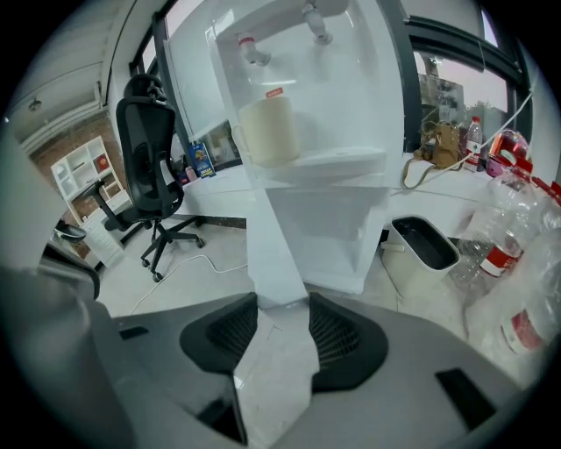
How far does the surface at (263, 325) lie from the point of view of this shot? Answer in centimetres.
=> 40.1 centimetres
The cream mug — depth? Answer in centimetres.
=> 15.9 centimetres
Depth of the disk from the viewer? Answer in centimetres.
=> Can't see any disk
